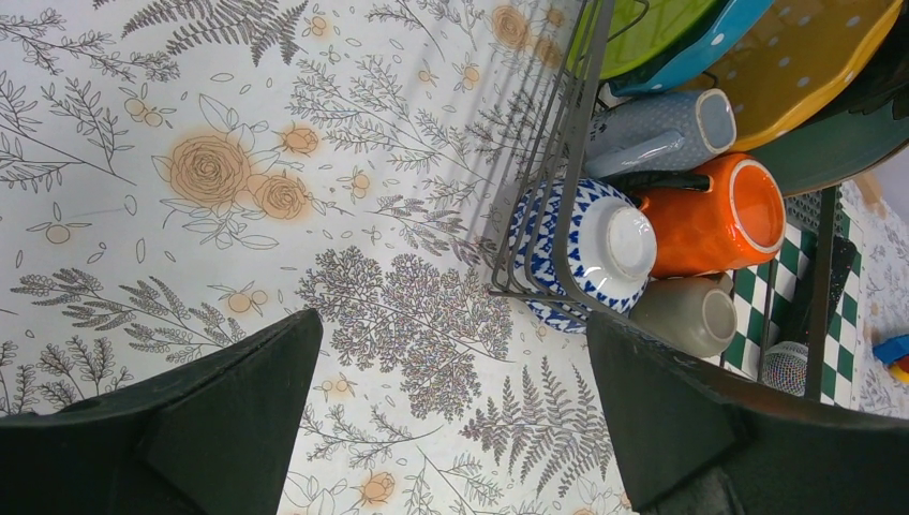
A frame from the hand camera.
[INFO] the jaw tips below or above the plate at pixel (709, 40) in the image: below
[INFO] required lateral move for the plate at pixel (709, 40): right
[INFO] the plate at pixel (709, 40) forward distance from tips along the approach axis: 200 millimetres
